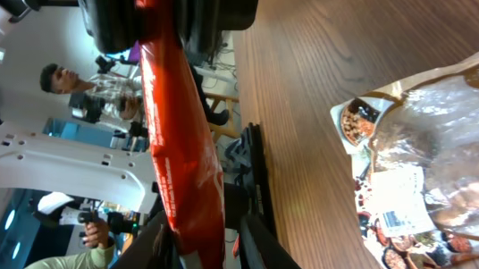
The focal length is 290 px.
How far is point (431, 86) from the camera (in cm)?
22.3
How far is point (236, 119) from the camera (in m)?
2.42
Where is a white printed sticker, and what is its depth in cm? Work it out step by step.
Pixel: (397, 184)
Opposite edges: (393, 169), (408, 234)
Span in pixels = √((408 - 393)² + (234 - 169)²) = 67 px
Physical span ≈ 4.7 cm
Depth = focal length × physical span / span in pixels = 290 × 4.7 / 67 = 20.3 cm
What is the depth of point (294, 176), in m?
0.38
